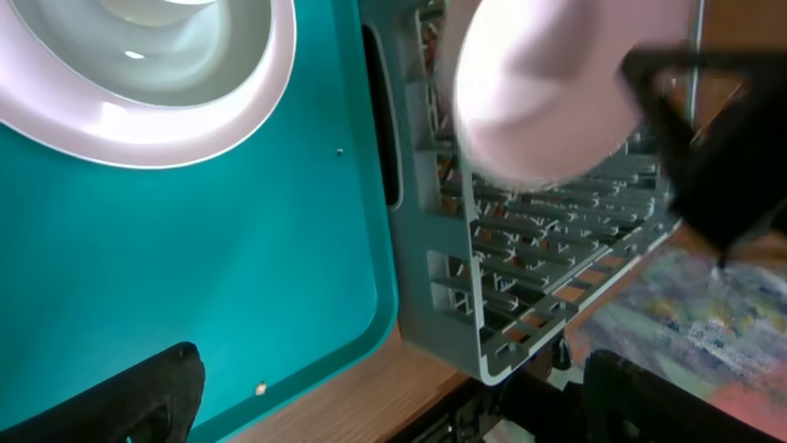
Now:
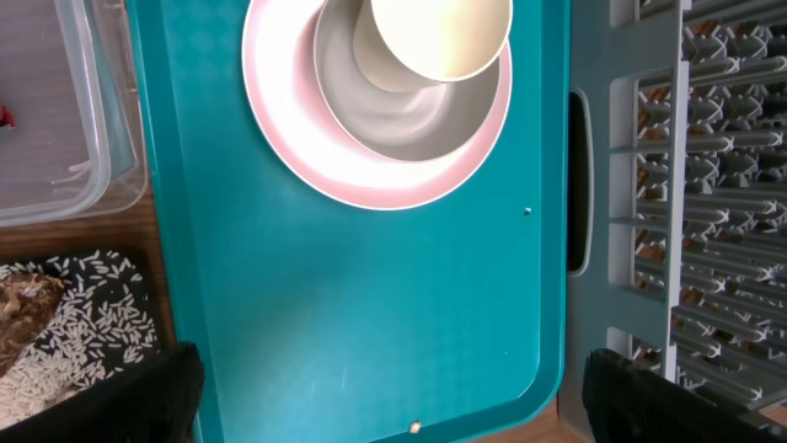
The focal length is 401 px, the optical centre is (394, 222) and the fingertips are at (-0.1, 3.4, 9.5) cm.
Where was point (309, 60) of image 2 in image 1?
out of view
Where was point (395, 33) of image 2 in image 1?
out of view
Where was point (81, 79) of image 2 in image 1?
out of view
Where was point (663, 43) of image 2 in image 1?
out of view
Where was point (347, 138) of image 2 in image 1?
[96, 90]
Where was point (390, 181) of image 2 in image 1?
[178, 132]
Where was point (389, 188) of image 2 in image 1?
[179, 141]
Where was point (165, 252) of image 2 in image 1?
out of view
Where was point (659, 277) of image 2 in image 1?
[460, 198]
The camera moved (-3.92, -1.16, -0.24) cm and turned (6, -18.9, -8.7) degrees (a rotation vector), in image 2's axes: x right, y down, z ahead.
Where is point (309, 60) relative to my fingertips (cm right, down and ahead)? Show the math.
In image 1: out of view, so can't triangulate
Estimated depth ≈ 26.0 cm
Right of the camera = (x - centre x) * depth / focal length = (309 - 394) * 26.0 / 401 = -5.5 cm
Down from the camera = (y - centre y) * depth / focal length = (60 - 222) * 26.0 / 401 = -10.5 cm
From the fingertips = (right, down, depth) - fingertips = (-5.5, -10.5, 26.0) - (-0.1, 3.4, 9.5) = (-5.4, -13.9, 16.5) cm
Would closing now pinch that exact spot? no
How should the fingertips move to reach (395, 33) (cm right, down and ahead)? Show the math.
In image 1: out of view, so can't triangulate
Estimated depth ≈ 18.8 cm
Right of the camera = (x - centre x) * depth / focal length = (395 - 394) * 18.8 / 401 = 0.0 cm
Down from the camera = (y - centre y) * depth / focal length = (33 - 222) * 18.8 / 401 = -8.9 cm
From the fingertips = (right, down, depth) - fingertips = (0.0, -8.9, 18.8) - (-0.1, 3.4, 9.5) = (0.1, -12.3, 9.3) cm
Would closing now pinch that exact spot? no
